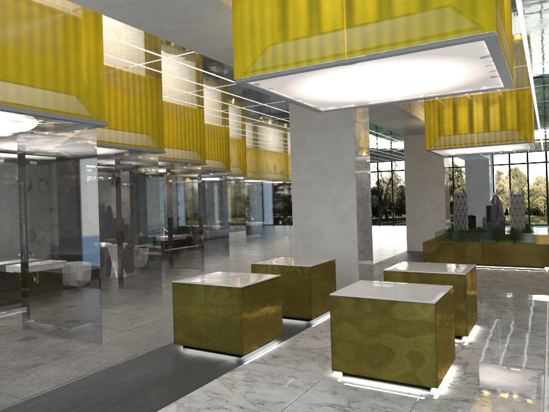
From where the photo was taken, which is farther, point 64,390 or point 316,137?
point 316,137

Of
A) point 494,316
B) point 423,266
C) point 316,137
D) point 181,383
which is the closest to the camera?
point 181,383

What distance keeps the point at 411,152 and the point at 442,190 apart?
2.15 meters

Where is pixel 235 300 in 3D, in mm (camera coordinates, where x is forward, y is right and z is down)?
(8282, -606, 1453)

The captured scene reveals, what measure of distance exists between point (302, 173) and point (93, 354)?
25.4ft

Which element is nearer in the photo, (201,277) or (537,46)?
(201,277)

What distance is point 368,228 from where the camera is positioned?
579 inches

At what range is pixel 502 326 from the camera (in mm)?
11274

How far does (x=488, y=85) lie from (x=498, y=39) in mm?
2641

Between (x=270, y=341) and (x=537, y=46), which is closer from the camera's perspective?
(x=270, y=341)

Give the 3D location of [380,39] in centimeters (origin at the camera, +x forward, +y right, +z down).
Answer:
(679, 121, -197)

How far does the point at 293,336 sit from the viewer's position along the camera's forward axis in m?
9.99

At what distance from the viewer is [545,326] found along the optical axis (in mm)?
11435

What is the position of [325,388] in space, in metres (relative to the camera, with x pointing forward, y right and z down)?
(7.28, 0.62, 2.37)

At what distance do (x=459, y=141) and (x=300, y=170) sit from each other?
8387mm

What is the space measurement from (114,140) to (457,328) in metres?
8.01

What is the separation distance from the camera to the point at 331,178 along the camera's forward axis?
14.0 m

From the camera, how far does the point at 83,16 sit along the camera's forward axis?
8431 mm

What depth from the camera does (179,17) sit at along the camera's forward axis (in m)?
8.15

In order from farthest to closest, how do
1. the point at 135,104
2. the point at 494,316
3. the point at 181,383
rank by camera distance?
the point at 135,104 → the point at 494,316 → the point at 181,383

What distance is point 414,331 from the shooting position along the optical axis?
7.29m

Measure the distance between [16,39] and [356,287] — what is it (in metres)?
6.20

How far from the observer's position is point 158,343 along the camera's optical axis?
910 centimetres
